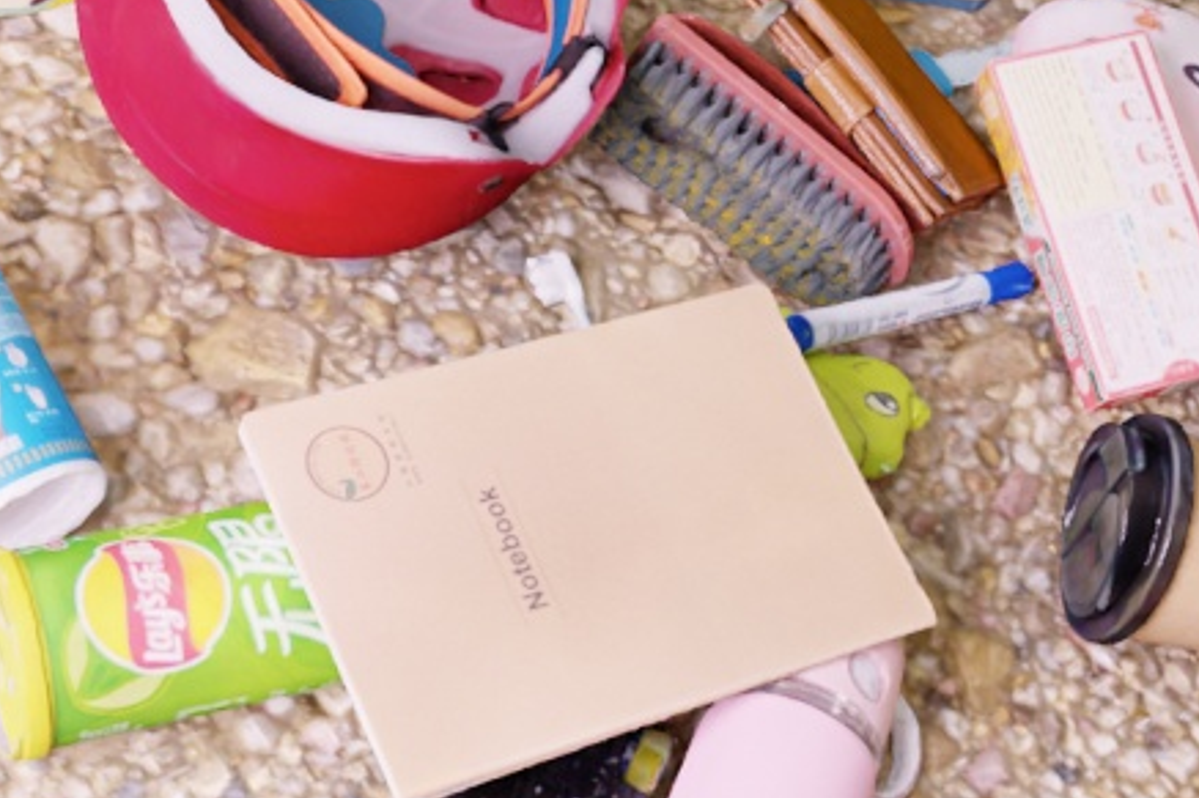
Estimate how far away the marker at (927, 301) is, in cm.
103.4
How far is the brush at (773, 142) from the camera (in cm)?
104.3
